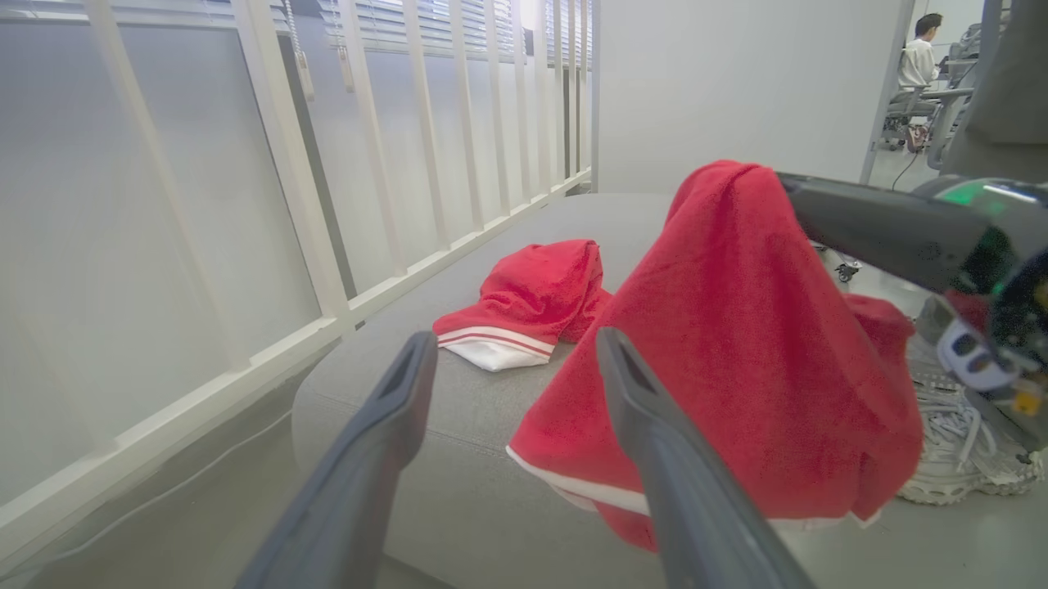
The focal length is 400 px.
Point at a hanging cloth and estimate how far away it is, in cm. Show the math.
Pixel: (736, 344)
Endpoints: (611, 295), (898, 490)
Size in the image = sqrt((898 - 611)^2 + (490 - 295)^2) = 347 px
Physical size: about 14.1 cm
Distance from the camera = focal length * physical size / size in the image = 400 * 14.1 / 347 = 16.3 cm
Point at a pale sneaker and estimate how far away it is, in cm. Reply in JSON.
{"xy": [965, 442], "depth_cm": 59.8}
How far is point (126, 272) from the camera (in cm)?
69.2
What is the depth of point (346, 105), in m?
0.87
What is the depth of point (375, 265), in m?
1.03
